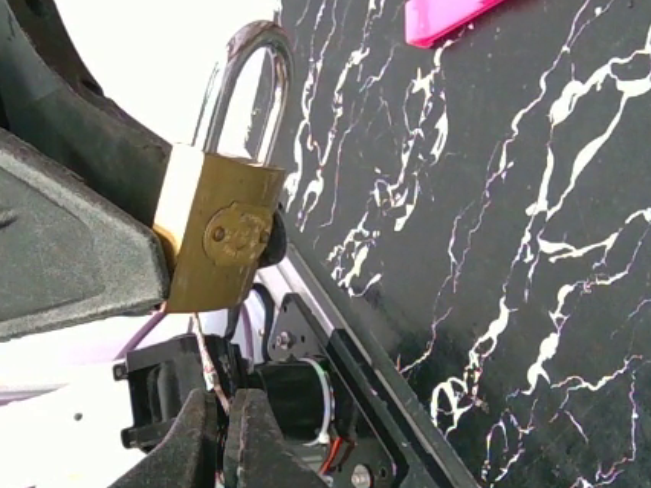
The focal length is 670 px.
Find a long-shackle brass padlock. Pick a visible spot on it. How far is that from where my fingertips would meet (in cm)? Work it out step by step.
Where the fingertips would meet: at (228, 403), depth ~ 14.9 cm
Long-shackle brass padlock: at (220, 195), depth ~ 12.6 cm
Forward = object depth - fingertip depth = 12.6 - 14.9 = -2.3 cm
Right of the fingertips ~ 0.0 cm
Down from the fingertips ~ -4.2 cm
Total distance = sqrt(forward**2 + right**2 + down**2) = sqrt((-2.3)**2 + 0.0**2 + (-4.2)**2) = 4.8 cm
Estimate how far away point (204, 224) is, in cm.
12.5
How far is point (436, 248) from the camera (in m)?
0.384
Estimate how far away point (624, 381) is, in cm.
27.3
